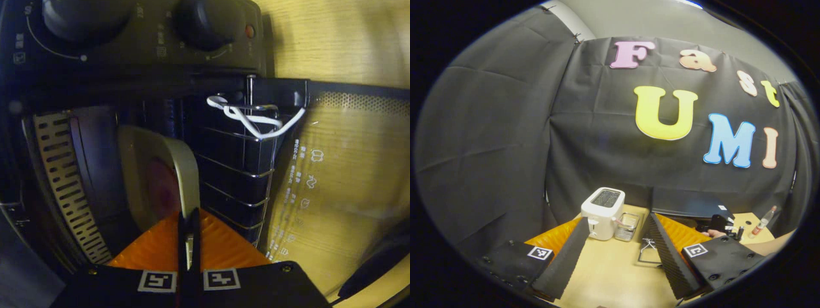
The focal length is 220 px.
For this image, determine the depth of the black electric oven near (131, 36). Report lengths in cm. The depth is 7.5 centimeters.
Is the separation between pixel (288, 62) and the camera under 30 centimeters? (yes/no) yes
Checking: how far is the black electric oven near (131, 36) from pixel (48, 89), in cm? Estimated: 4.5 centimeters.
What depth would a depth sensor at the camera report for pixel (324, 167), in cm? 16.5 centimeters from the camera.
